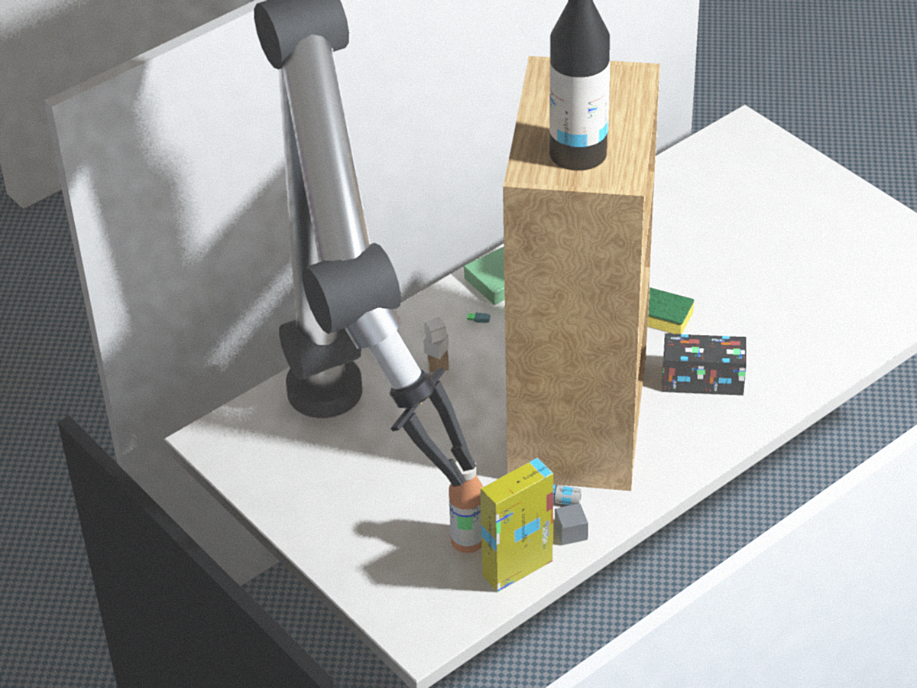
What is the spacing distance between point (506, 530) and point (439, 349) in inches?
17.77

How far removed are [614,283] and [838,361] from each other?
609 millimetres

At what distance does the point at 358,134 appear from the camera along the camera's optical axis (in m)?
3.35

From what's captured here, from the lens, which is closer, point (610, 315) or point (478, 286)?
point (610, 315)

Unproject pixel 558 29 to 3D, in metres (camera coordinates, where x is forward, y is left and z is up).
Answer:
(2.643, -0.125, 0.392)

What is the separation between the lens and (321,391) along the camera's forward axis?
322.6cm

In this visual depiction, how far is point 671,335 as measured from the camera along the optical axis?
127.90 inches

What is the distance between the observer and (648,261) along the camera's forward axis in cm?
316.9

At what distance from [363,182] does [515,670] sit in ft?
2.90

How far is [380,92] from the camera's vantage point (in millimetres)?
3334

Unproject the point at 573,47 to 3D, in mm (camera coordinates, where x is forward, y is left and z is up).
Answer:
(2636, -143, 369)

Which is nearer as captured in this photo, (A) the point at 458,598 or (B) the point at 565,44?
(B) the point at 565,44

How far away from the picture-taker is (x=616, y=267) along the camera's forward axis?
2.81 m

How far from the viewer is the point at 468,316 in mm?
3383

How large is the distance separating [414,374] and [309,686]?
0.43m

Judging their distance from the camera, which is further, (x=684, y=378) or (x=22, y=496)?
(x=22, y=496)

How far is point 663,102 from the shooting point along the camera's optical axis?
3.85m
